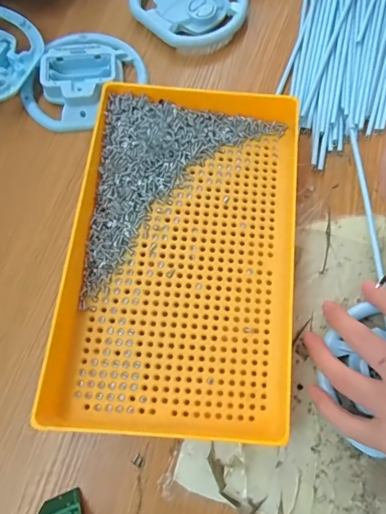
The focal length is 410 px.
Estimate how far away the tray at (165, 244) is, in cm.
28.9
